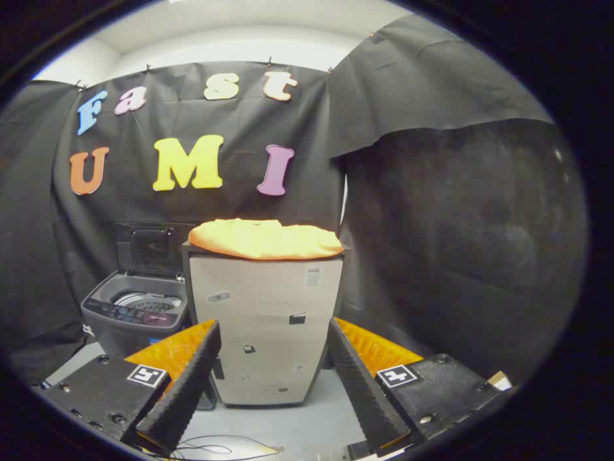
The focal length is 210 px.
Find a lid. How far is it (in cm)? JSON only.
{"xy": [150, 241], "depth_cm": 67.8}
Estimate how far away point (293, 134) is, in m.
0.952
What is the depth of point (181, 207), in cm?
95.8
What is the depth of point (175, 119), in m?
0.824
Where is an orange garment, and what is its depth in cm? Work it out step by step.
Location: (249, 239)
Edges: (189, 237), (340, 242)
Apparent span = √((340 - 189)² + (242 - 237)²) = 151 px
Real span ≈ 33.1 cm
Depth = focal length · real span / apparent span = 210 · 33.1 / 151 = 46.0 cm
